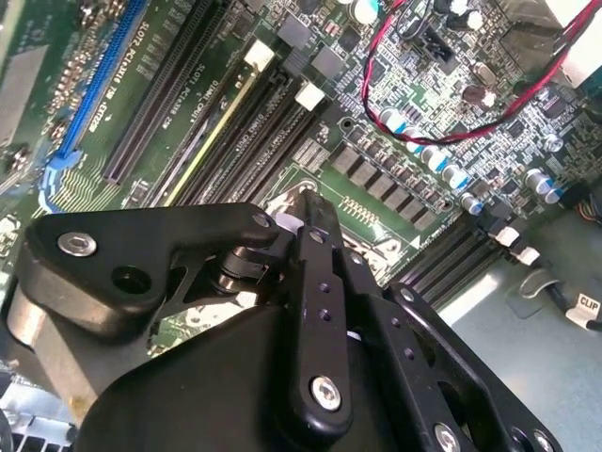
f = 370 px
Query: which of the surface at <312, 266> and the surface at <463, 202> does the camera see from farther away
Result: The surface at <463, 202>
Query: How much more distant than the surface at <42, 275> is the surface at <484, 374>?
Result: 3.1 centimeters
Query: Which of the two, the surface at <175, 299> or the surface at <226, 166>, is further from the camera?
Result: The surface at <226, 166>
